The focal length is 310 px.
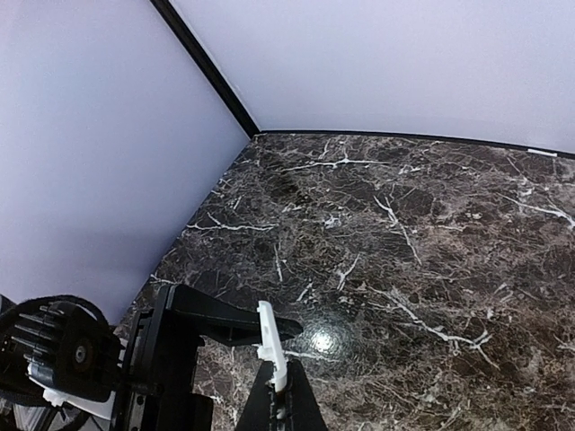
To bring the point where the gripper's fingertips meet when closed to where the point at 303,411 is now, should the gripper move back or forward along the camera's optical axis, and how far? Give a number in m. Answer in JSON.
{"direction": "back", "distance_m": 0.030}

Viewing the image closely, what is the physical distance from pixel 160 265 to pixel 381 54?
701 millimetres

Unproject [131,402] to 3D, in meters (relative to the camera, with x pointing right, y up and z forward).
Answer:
(-0.084, -0.107, 0.140)

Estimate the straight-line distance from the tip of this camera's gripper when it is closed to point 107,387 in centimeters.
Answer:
9.1

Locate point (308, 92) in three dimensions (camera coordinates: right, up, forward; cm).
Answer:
(7.2, 29.9, 70.6)

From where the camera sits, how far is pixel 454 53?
41.8cm

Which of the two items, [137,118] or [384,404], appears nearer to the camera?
[384,404]

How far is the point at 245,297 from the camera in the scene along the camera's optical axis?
554 mm

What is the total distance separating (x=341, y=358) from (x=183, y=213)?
23.47 inches

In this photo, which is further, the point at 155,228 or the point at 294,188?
the point at 155,228

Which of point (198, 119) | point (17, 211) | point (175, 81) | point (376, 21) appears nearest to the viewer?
point (376, 21)

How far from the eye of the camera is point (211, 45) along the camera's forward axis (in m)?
0.729

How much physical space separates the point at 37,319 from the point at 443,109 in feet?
2.157

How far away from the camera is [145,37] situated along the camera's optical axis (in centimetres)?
65.5

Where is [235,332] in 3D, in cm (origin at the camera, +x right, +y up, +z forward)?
(-2.9, -7.8, 19.6)

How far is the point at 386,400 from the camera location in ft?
1.102

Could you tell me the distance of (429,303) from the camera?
1.279 feet

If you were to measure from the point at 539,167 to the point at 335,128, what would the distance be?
0.494m

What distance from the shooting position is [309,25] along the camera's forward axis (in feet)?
1.769

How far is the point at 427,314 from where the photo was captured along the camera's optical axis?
0.382 m

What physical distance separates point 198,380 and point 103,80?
2.246ft

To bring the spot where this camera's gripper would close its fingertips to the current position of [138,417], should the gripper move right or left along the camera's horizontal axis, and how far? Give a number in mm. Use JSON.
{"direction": "left", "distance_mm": 79}

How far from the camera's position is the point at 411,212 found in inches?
19.50

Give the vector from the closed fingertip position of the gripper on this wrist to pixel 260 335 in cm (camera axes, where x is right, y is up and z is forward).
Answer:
(-1.2, -2.4, 9.2)

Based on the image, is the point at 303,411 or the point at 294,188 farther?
the point at 294,188

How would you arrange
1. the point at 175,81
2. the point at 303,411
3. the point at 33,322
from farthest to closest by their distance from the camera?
the point at 175,81
the point at 33,322
the point at 303,411

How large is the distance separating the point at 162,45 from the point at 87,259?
58.1 cm
